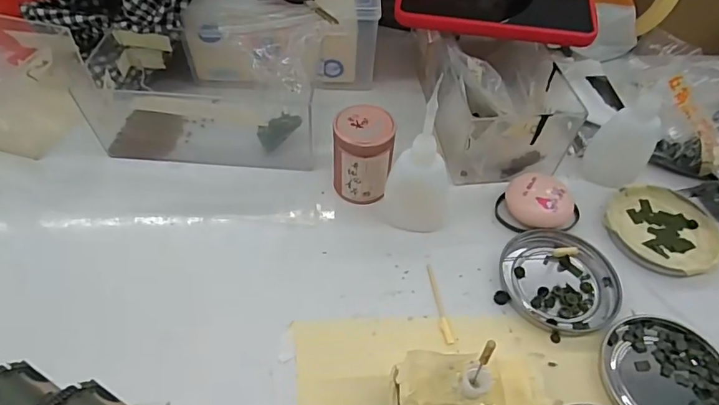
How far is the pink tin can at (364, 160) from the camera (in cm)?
36.1
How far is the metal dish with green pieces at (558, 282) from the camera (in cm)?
33.1
